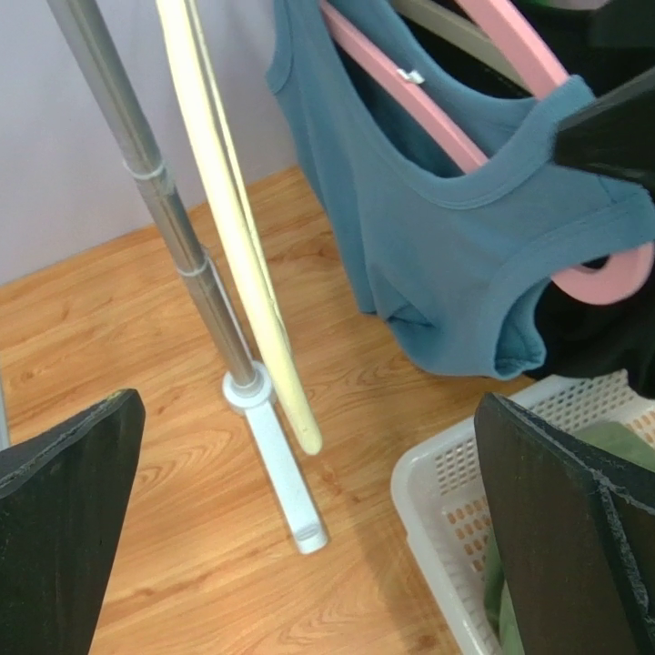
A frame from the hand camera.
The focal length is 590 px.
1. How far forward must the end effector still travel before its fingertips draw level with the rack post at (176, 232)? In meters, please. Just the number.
0.223
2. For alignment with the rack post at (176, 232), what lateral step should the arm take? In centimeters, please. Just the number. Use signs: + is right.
-9.2
